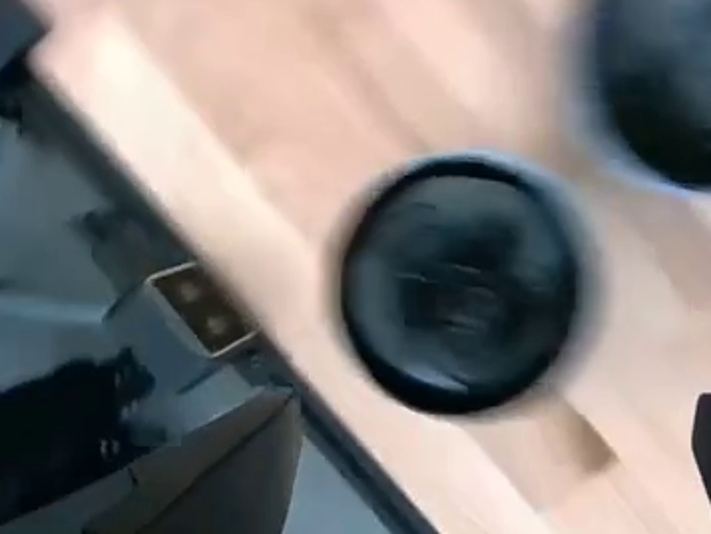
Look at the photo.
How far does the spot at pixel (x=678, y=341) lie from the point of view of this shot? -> Approximately 26.3 cm.
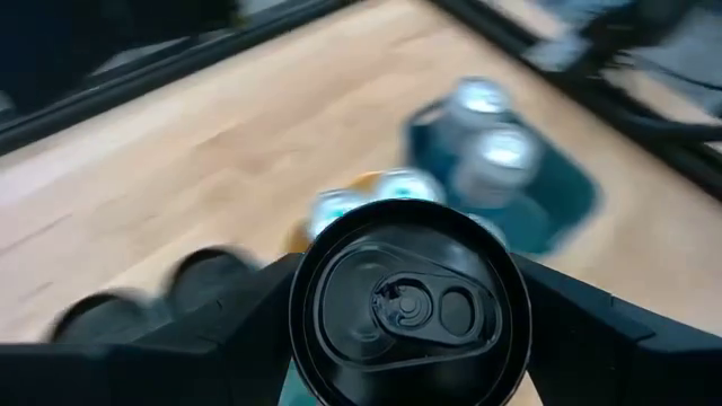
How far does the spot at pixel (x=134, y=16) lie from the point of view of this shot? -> Approximately 150.4 cm.
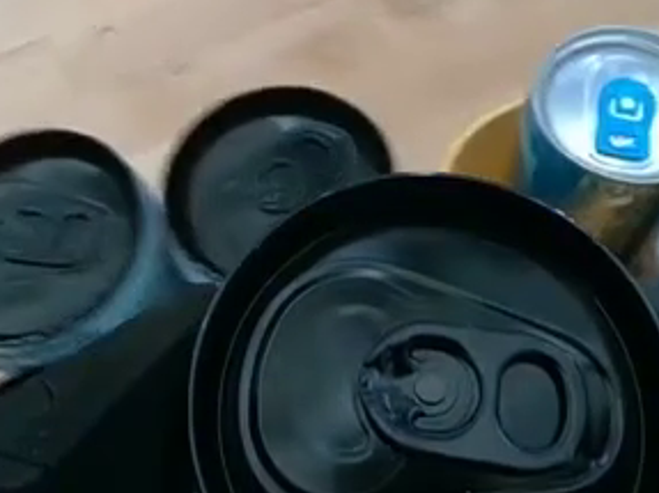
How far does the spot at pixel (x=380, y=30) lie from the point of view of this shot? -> Approximately 38.4 cm.
